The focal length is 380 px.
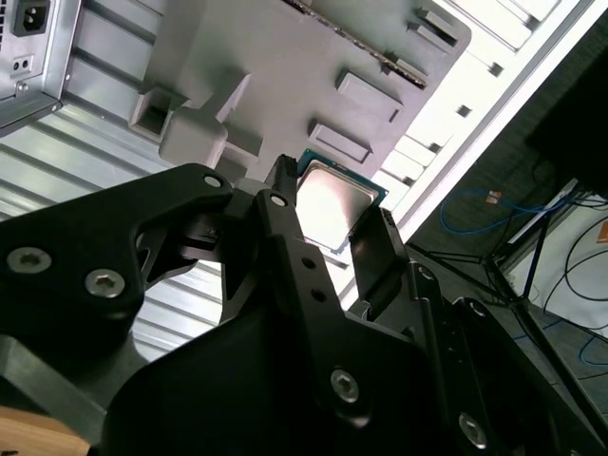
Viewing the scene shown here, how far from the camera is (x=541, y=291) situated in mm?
1375

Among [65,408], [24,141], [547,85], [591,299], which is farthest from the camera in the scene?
[591,299]

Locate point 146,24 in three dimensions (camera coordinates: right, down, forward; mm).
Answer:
(-124, -160, 295)

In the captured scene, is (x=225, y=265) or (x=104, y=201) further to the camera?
(x=225, y=265)

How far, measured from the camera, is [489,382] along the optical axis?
0.099 meters

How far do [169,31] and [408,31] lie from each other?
18.7 centimetres

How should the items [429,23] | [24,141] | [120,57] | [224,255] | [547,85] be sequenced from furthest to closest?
1. [547,85]
2. [24,141]
3. [120,57]
4. [429,23]
5. [224,255]

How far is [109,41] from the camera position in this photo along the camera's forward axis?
0.988 ft

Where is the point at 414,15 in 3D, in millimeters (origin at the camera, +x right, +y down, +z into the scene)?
(85, -161, 285)

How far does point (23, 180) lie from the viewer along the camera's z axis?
14.50 inches

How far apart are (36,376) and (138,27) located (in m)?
0.311

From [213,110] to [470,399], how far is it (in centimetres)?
19.2

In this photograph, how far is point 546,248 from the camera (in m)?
1.268

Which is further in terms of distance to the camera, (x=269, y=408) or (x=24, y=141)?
(x=24, y=141)

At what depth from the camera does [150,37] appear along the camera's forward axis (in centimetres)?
30.0

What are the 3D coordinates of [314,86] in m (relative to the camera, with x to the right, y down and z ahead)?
(0.010, -0.116, 0.313)

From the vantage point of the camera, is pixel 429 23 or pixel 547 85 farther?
pixel 547 85

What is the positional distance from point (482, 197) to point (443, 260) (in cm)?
27.5

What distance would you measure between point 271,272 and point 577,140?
1310 millimetres

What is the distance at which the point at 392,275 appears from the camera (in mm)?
127

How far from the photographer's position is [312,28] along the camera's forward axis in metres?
0.290

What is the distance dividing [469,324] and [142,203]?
3.74 inches

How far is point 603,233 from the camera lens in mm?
1236
